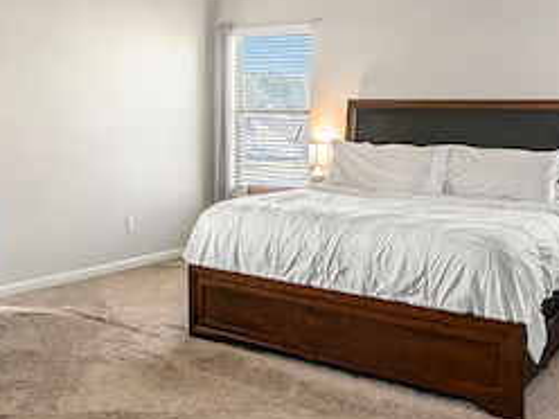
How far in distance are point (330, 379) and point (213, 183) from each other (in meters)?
3.63

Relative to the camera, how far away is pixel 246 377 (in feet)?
13.3

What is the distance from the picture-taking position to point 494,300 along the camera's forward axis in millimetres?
3602

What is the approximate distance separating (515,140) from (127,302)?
116 inches

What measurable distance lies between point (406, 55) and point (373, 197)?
5.08 feet

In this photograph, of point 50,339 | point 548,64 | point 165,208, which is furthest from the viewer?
point 165,208

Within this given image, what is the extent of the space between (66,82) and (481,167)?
311 cm

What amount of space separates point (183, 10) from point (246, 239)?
3213 mm

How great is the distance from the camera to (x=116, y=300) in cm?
550

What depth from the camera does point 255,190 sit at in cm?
662

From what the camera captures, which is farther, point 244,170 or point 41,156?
point 244,170

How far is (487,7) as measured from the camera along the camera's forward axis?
578 centimetres

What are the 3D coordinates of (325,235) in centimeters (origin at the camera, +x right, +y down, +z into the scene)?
(23, 12, 411)

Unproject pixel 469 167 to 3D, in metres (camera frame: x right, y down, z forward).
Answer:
(1.29, -0.30, 5.43)

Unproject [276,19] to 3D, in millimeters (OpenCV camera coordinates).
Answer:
(-31, -1717, 6859)

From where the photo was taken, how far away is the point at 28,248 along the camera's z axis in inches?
224

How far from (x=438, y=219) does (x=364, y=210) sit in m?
0.49

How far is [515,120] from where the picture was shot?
566 centimetres

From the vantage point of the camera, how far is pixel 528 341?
11.7 feet

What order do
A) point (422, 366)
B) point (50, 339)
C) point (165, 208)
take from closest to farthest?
point (422, 366), point (50, 339), point (165, 208)

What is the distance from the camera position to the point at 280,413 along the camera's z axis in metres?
3.62

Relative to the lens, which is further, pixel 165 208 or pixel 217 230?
pixel 165 208
